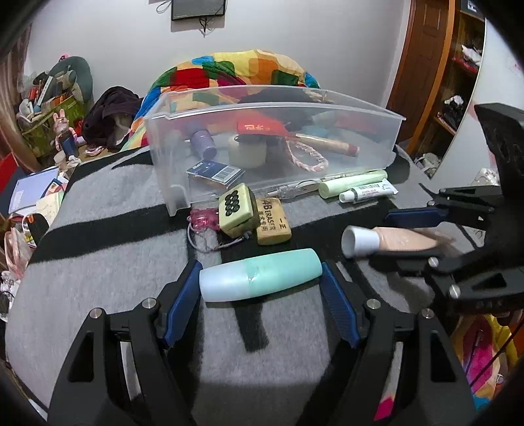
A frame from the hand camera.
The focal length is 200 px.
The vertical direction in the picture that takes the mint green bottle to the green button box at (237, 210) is up.
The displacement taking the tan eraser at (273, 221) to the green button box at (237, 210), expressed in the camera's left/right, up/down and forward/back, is 25 mm to the left, 8 mm up and 10 mm back.
